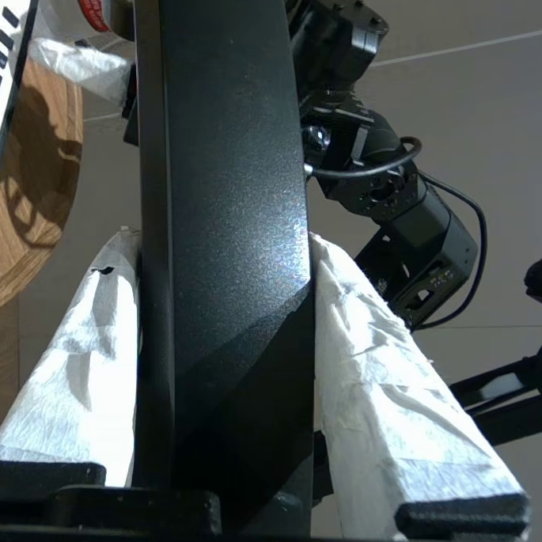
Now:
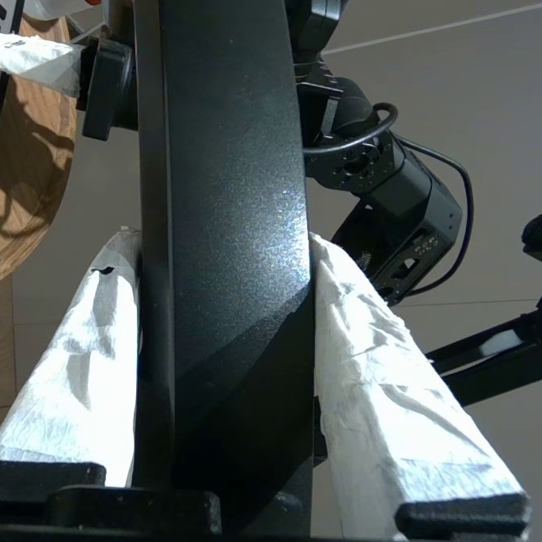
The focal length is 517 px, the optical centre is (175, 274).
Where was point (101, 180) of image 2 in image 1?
[109, 193]
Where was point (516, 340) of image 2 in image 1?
[517, 384]
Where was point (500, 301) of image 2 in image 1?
[507, 326]
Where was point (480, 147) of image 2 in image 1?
[489, 170]
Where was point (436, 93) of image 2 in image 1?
[445, 115]
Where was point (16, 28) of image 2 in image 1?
[22, 58]
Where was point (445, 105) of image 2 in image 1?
[454, 128]
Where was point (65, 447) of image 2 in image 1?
on the gripper
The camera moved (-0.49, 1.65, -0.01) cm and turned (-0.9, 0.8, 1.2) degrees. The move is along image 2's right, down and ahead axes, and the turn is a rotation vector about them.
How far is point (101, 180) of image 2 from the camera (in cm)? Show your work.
In image 1: (109, 193)
Lens distortion: small
With the camera's turn undone = (109, 193) rotated by (0.9, -0.8, -1.2) degrees = (100, 186)
Shift in y = 186 - 180 = 6 px, too small to triangulate
Estimated depth ~ 119.5 cm
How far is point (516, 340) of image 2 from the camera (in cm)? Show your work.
In image 1: (517, 384)
Lens distortion: small
With the camera's turn undone = (517, 384) rotated by (0.9, -0.8, -1.2) degrees = (508, 368)
Shift in y = 368 - 340 = 28 px
Pixels from centre = 368 - 274 = 94 px
Depth = (focal length * move down - pixels from centre * move ahead) / shift = (517 * 1.65 - 94 * (-0.01)) / 28 = (853.05 - (-0.94)) / 28 = 853.99 / 28 = 30.5 cm
